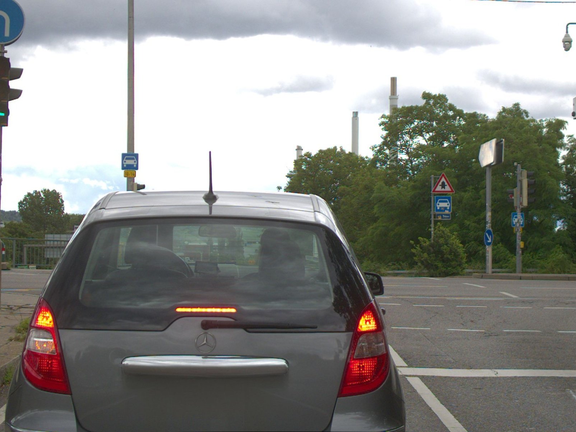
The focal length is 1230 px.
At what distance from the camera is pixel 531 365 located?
1219 cm

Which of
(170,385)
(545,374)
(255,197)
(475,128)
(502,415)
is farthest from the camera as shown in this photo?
(475,128)

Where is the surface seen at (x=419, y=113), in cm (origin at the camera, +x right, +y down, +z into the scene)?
(808, -623, 7572)

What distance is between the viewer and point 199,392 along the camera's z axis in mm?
5081

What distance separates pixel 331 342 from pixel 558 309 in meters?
14.9

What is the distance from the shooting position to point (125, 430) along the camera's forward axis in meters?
5.06

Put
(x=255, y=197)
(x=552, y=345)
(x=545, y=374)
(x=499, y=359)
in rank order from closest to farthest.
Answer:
(x=255, y=197) → (x=545, y=374) → (x=499, y=359) → (x=552, y=345)

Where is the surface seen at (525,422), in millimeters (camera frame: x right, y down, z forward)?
(1694, 1461, 8829)

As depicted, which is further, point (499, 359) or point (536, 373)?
point (499, 359)

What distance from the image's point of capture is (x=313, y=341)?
521 centimetres

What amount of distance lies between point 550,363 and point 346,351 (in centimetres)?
758

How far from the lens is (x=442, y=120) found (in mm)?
76996

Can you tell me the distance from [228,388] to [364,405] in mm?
583

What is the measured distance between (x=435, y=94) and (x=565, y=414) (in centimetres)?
6740

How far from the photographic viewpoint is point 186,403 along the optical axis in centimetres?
499

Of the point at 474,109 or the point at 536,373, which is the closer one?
the point at 536,373

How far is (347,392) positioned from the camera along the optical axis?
5.14 m

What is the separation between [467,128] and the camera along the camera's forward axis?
235ft

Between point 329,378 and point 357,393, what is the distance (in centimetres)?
16

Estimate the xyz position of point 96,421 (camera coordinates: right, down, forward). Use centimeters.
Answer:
(-78, 83, 504)

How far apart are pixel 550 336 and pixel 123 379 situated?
11.0 meters

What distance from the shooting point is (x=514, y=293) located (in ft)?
75.8

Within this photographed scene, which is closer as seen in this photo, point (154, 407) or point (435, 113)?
point (154, 407)
